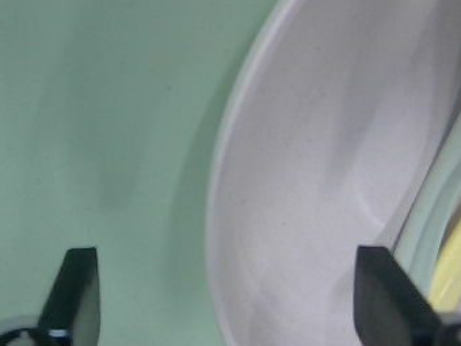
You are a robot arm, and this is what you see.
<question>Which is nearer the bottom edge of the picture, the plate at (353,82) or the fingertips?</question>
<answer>the fingertips</answer>
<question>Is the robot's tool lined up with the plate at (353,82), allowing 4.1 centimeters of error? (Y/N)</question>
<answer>N</answer>
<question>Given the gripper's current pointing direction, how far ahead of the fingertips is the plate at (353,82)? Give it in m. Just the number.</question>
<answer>0.041</answer>
